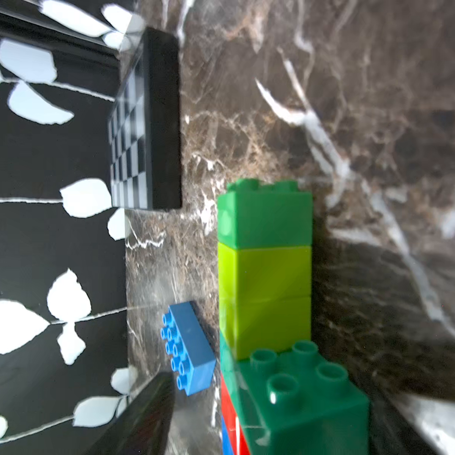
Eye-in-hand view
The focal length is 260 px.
Would moving the green brick near (x=263, y=214) leftward in the camera view bring it horizontally closer to the blue brick near (x=187, y=345)? -> yes
If you flipped this picture across its horizontal axis, on which side of the green brick near (x=263, y=214) would the blue brick near (x=187, y=345) be: right or left? -> left
If your eyes travel up the frame, which of the blue brick near (x=187, y=345) or the green brick near (x=263, y=214) is the final one they meet? -> the green brick
If detections are sorted by top-left-origin y in descending order, which comes first, the blue brick near (x=187, y=345) or the green brick near (x=263, y=214)? -> the blue brick
